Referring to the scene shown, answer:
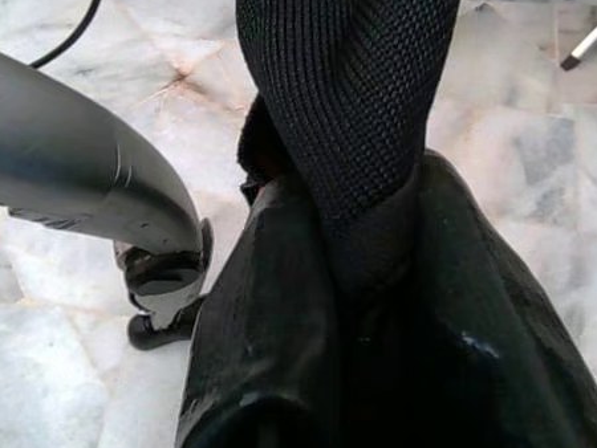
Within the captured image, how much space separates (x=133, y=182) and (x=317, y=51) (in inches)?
14.15

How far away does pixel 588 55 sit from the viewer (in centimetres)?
114.8

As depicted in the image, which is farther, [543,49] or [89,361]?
[543,49]

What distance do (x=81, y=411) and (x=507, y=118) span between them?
94.2cm

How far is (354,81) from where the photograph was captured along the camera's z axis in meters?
0.062

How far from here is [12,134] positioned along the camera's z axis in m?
0.317

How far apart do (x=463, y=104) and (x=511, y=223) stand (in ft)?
0.927

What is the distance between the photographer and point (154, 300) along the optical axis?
0.602 metres

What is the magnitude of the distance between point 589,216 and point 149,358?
812 mm

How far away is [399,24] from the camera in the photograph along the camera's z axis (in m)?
0.062

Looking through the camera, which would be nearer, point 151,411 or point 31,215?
point 31,215

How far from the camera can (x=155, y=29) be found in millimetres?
1203

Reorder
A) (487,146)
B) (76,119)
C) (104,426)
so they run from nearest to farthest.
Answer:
(76,119) → (104,426) → (487,146)

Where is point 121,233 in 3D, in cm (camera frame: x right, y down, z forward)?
(-14.6, 0.8, 44.4)

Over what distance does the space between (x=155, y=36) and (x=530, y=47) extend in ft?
2.715

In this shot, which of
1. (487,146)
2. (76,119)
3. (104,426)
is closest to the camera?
(76,119)

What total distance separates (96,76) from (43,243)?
15.36 inches

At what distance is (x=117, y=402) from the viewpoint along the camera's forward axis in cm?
83.1

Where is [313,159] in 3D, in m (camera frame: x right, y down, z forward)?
(0.002, -0.008, 0.064)

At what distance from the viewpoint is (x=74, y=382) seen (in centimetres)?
84.9

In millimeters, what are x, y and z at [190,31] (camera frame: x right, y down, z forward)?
(-242, -434, 1204)

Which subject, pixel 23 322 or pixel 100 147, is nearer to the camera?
pixel 100 147

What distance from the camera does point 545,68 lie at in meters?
1.135
